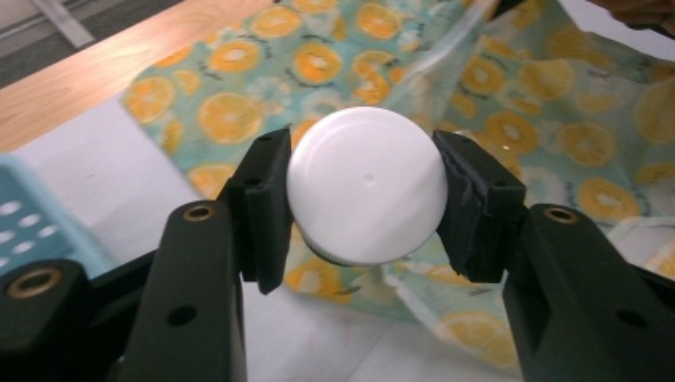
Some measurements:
- The fruit-print bag at pixel (550, 120) closer than 9.2 in to the lens? Write 1 for yes and 0 for no.
- 0
- Camera distance of the point at (182, 23) (inches)?
- Around 15.1 in.
- Estimate how far from the lens the point at (27, 50) is. Use inches.
- Approximately 46.1 in.
- Which of the two, the point at (395, 312) or the point at (624, 194), is further from the camera?
- I'd go with the point at (624, 194).
- Estimate, in the real 3D scene, the distance from the point at (27, 50) to the fruit-print bag at pixel (550, 120). Use inches.
- That's roughly 61.8 in.
- How far off is the point at (285, 107) from whoever took this picture (inches)?
- Looks like 12.2 in.
- What distance separates the point at (532, 74) from the camera (inches)?
- Roughly 13.8 in.
